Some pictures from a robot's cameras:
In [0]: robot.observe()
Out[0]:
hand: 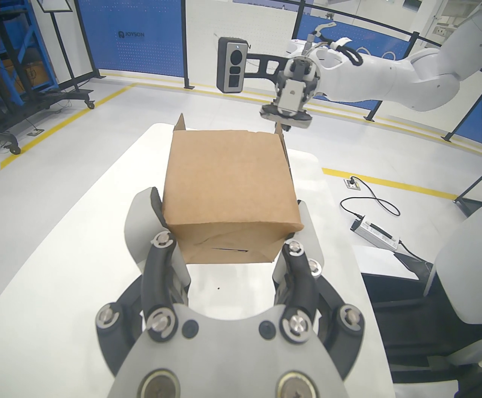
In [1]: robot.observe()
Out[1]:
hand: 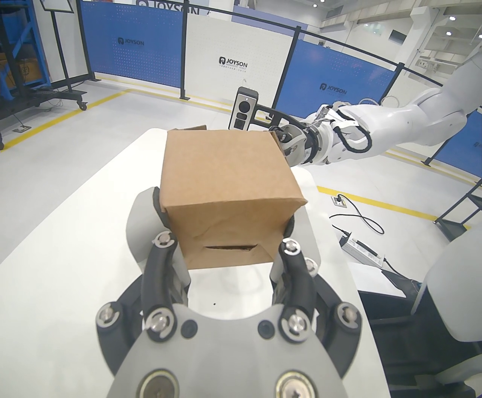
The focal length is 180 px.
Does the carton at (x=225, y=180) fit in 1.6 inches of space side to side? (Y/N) N
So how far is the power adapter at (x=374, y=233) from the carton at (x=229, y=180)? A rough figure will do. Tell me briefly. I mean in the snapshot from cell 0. Just about 54 inches.
